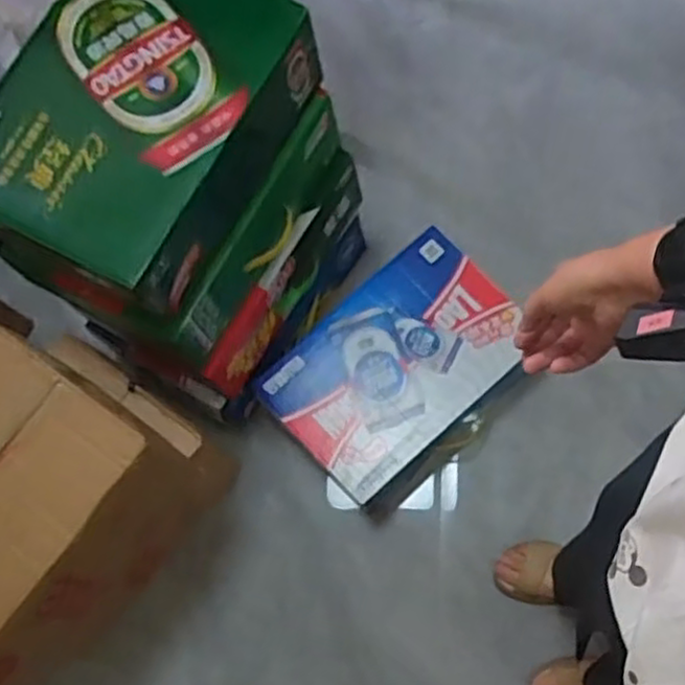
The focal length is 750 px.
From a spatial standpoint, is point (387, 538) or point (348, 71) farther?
point (348, 71)

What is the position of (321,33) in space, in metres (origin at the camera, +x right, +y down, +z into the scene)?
(-0.023, -0.576, 1.629)

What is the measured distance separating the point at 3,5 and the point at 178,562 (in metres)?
1.661

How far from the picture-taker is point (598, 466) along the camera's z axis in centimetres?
124.4

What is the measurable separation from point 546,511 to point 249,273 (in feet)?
2.074

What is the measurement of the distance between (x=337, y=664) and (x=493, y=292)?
26.22 inches

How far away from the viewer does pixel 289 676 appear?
1.191 m

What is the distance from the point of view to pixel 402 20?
1.604 meters

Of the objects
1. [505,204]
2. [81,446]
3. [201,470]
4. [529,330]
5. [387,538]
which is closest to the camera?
[529,330]

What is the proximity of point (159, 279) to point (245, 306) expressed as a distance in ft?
0.672

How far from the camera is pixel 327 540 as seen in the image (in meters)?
1.285

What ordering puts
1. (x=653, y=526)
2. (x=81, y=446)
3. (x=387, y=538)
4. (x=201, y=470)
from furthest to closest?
(x=387, y=538), (x=201, y=470), (x=81, y=446), (x=653, y=526)

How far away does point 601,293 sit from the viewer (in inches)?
20.87

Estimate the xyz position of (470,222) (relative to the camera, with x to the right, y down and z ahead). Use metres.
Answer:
(0.256, -0.224, 1.515)

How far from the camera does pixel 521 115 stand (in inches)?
60.13

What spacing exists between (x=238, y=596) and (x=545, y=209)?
0.931 m

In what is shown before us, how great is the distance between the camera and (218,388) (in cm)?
121.9

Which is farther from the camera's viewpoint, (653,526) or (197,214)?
(197,214)

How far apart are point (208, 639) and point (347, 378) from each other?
49.7 centimetres

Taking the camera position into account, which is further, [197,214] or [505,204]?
[505,204]

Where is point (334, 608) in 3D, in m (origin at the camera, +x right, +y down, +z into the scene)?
(-0.015, 0.439, 1.203)

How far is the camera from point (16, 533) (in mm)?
939

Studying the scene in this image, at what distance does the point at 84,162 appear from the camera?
99.7cm
